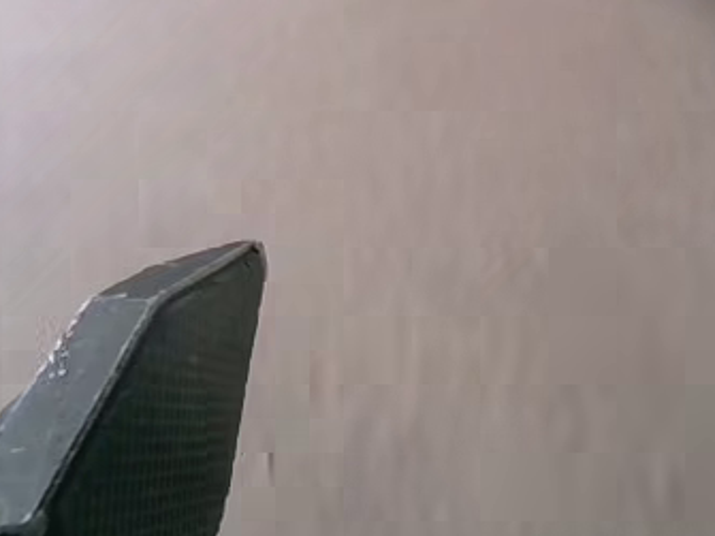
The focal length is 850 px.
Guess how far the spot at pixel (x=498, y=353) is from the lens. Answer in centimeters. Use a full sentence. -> The range from the camera to the spot at pixel (x=498, y=353) is 13.8 centimeters.
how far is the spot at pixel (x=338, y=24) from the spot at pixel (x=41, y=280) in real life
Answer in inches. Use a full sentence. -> The segment joining the spot at pixel (x=41, y=280) and the spot at pixel (x=338, y=24) has a length of 3.2 inches.
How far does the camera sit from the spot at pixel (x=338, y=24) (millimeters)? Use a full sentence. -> The camera sees the spot at pixel (x=338, y=24) at a depth of 182 millimeters.
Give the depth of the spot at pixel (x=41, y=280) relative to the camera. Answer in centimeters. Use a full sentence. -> The distance from the camera to the spot at pixel (x=41, y=280) is 14.0 centimeters.
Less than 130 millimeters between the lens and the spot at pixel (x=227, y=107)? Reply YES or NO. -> NO
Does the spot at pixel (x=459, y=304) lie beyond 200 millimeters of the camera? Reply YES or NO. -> NO
